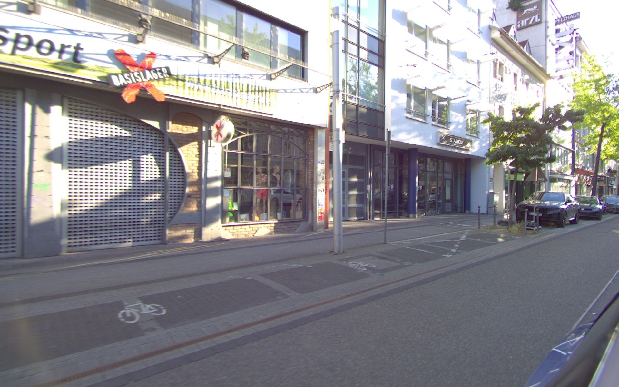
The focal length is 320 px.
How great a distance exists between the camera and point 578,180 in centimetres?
4120

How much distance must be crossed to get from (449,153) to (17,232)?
795 inches

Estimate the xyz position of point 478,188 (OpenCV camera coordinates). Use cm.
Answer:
(1161, -7, 2148)

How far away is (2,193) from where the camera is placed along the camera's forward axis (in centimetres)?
656

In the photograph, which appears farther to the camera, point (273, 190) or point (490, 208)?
point (490, 208)

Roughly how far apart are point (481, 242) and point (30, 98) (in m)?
12.1

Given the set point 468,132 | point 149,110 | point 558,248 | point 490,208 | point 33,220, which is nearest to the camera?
point 33,220

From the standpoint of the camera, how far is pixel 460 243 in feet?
31.3

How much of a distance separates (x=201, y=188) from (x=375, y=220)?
27.6 ft

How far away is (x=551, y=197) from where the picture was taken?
1803 centimetres

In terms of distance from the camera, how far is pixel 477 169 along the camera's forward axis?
2153cm

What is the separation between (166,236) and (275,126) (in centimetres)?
531

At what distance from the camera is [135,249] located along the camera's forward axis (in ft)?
25.1

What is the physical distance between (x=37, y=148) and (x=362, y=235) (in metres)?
8.66

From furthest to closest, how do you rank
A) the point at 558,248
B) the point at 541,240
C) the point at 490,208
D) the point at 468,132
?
the point at 490,208 → the point at 468,132 → the point at 541,240 → the point at 558,248

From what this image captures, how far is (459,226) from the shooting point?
13303 millimetres

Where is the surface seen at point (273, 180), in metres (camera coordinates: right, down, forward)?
(-1.12, -0.32, 11.22)

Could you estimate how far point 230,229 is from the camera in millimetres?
9655

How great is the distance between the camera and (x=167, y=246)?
7925mm

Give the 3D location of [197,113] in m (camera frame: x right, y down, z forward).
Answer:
(-3.00, -2.06, 8.92)

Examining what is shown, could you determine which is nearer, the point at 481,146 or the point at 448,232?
the point at 448,232

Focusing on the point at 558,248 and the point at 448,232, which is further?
the point at 448,232

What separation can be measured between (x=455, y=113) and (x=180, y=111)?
49.8ft
